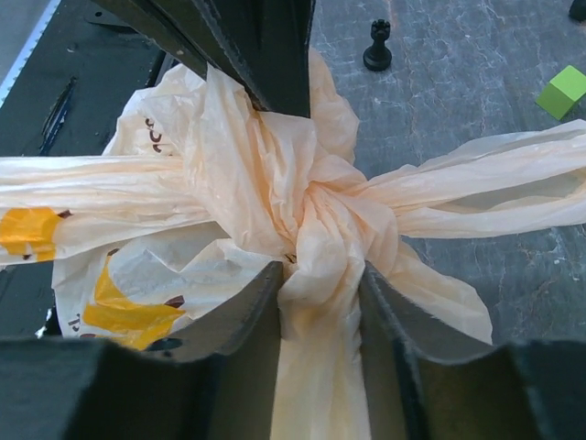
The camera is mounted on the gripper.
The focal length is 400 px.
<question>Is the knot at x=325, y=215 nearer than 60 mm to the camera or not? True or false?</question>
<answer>false</answer>
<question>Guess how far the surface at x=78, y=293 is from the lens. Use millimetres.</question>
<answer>approx. 188 mm</answer>
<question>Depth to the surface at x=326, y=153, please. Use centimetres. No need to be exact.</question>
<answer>approx. 15 cm</answer>
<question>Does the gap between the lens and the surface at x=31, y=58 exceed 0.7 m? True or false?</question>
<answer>false</answer>
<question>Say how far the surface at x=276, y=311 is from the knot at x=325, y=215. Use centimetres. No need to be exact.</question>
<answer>approx. 4 cm</answer>
